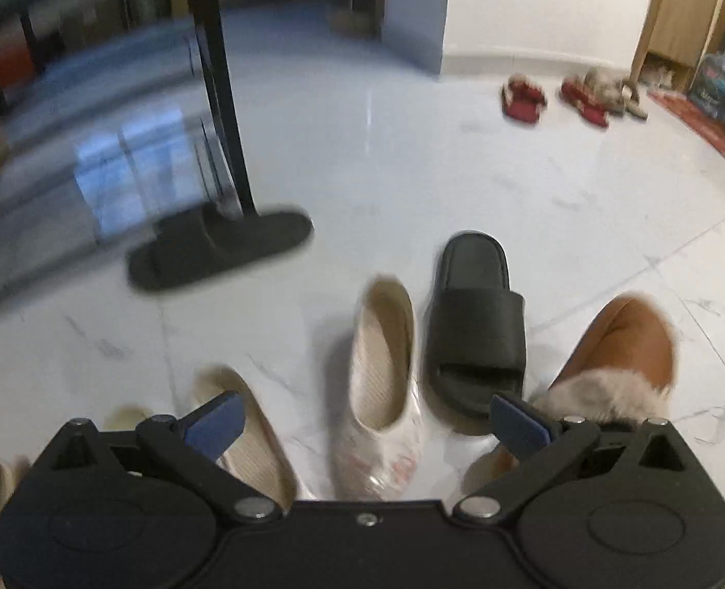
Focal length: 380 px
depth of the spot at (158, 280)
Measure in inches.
Approx. 18.4 in

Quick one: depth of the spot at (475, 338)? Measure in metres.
Approx. 0.405 m

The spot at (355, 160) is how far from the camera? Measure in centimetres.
Approx. 67.1 cm

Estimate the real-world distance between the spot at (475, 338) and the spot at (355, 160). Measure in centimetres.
Approx. 42.0 cm

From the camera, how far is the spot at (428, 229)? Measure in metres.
Approx. 0.568 m

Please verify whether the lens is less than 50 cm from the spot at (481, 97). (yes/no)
No

